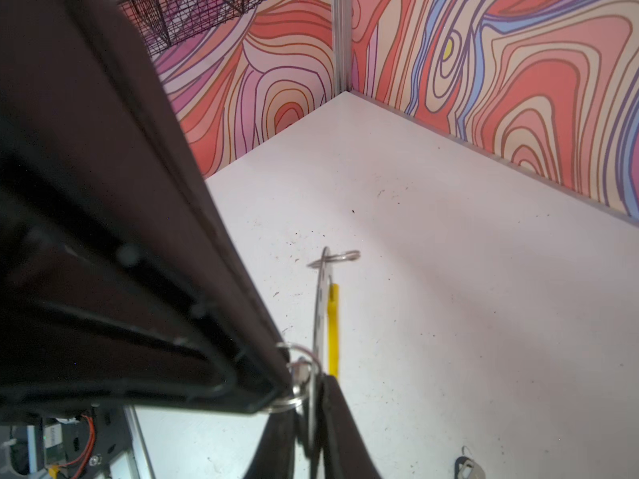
From where the picture was taken, pixel (102, 453) is about 31.5 cm away.
Taking depth into account, pixel (562, 285) and pixel (551, 213) are 12.6 cm apart.
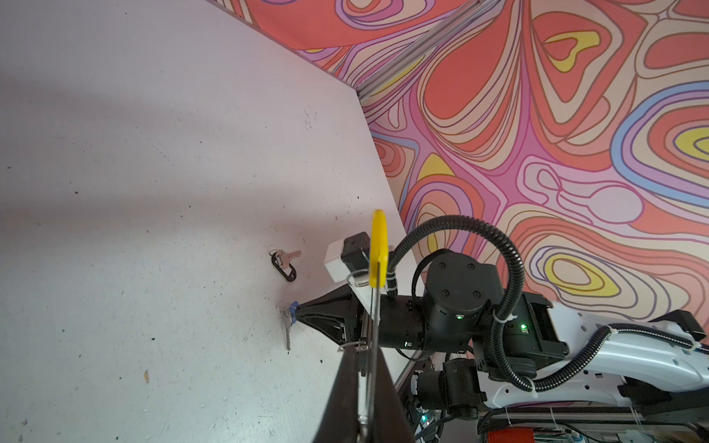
From where the picture was taken, pixel (510, 134) is about 69.3 cm away.
Taking depth into account, pixel (160, 250) and pixel (410, 91) are 79.0 cm apart.
